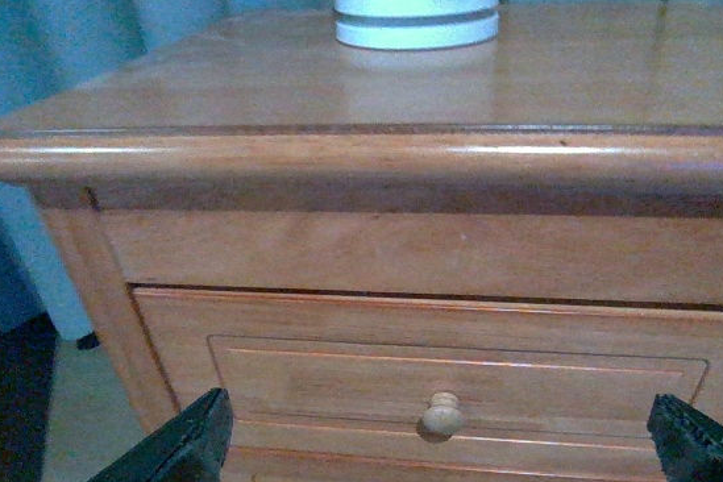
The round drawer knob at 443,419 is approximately 24 mm in width.
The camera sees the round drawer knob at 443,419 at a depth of 337 mm.
